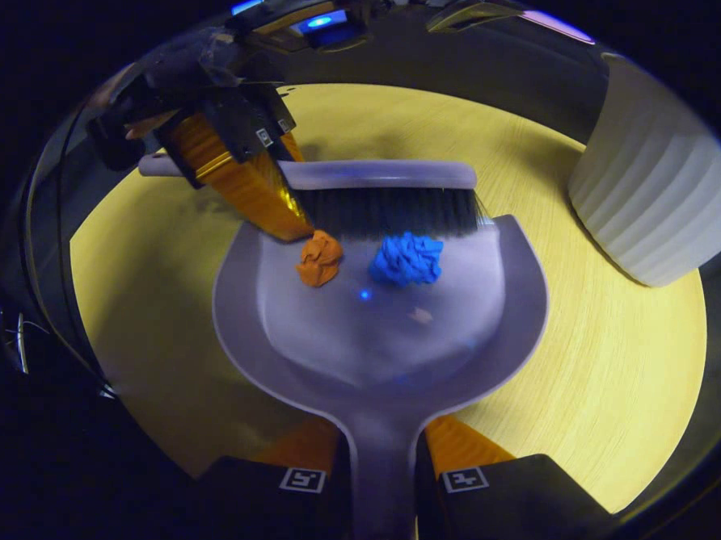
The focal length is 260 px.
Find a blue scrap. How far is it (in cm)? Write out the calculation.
Position in the image: (402, 265)
Opposite edges: (377, 253), (439, 267)
Apparent size = √((439 − 377)² + (267 − 253)²) = 64 px
True size ≈ 4.1 cm
Distance = focal length × true size / apparent size = 260 × 4.1 / 64 = 16.7 cm
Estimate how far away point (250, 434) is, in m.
0.13
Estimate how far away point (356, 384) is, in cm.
14.3
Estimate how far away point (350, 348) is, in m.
0.15
